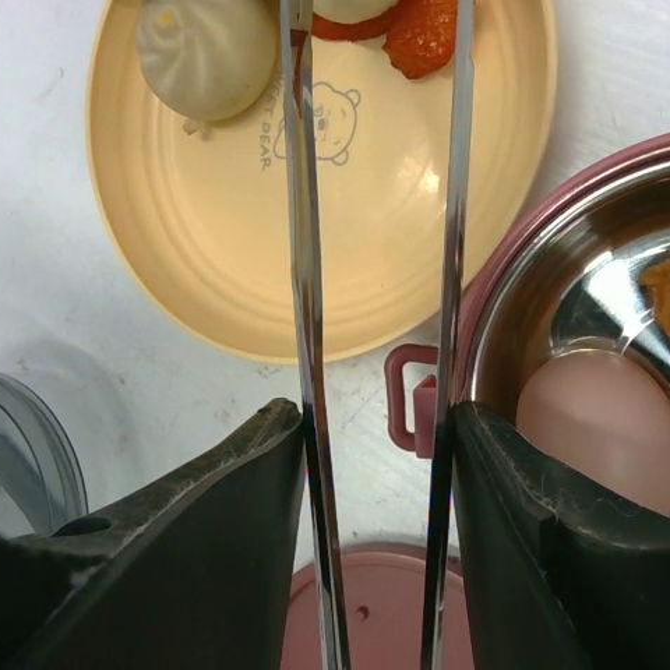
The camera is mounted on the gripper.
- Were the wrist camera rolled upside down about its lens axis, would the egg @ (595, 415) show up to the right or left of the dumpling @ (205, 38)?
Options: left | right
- left
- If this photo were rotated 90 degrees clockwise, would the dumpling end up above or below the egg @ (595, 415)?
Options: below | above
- above
